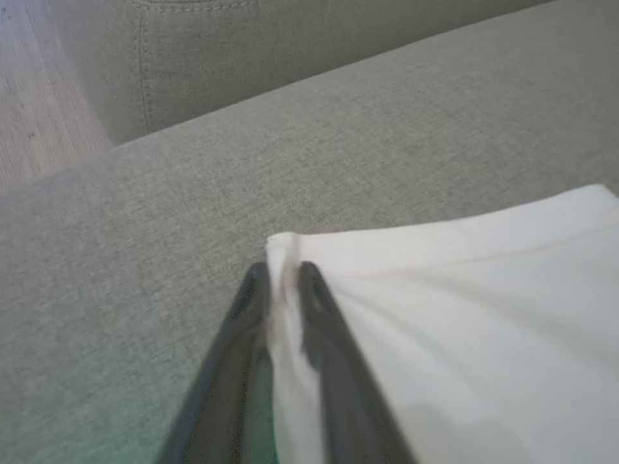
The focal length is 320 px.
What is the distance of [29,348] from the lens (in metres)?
0.081

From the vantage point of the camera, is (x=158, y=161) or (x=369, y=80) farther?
(x=369, y=80)

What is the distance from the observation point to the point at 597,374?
0.095 meters

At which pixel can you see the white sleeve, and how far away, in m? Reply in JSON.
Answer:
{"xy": [482, 290], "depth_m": 0.107}

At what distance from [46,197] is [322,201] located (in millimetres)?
104

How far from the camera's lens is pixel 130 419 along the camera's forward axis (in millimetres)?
76

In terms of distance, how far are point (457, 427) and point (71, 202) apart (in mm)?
145

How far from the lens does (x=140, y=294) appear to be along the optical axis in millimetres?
92

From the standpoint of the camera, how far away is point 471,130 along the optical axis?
14.1 cm

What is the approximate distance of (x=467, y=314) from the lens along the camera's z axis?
0.103 m

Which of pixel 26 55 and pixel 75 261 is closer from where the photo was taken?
pixel 75 261

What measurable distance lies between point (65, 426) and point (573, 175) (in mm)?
198

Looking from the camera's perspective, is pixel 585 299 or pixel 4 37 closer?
pixel 585 299

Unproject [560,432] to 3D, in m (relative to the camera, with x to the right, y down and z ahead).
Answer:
(0.069, 0.055, 0.087)

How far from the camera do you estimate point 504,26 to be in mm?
197

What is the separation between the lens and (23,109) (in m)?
0.500

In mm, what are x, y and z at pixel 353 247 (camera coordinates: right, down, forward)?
(15, 6, 110)
